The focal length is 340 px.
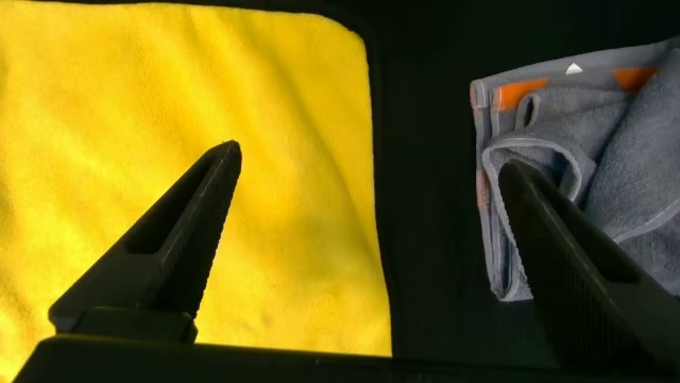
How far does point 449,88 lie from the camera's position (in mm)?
248

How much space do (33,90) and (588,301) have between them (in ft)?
0.926

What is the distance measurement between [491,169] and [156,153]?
226 millimetres

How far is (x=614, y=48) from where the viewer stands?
25.6 centimetres

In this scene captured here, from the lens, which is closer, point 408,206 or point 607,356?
point 607,356

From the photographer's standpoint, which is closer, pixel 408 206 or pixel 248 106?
pixel 248 106

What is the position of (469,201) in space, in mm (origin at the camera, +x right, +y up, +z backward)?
(104, -9, -262)

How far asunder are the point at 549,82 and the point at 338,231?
7.25 inches

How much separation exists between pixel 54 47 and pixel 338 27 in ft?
0.571

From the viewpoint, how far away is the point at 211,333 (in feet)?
0.785

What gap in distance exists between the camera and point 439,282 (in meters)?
0.265

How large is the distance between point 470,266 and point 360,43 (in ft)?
0.610

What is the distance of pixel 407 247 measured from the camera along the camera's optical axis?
10.18 inches

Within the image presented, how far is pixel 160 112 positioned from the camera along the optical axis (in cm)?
21.8

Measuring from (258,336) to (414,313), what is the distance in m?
0.118

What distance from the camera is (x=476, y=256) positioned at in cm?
26.7

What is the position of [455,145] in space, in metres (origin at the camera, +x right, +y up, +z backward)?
(0.091, 0.033, -0.255)

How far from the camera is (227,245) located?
9.25 inches

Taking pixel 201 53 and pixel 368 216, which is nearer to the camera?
pixel 201 53

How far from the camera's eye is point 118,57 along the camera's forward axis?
0.210 metres

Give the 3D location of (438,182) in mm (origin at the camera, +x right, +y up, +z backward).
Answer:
(79, 6, -257)
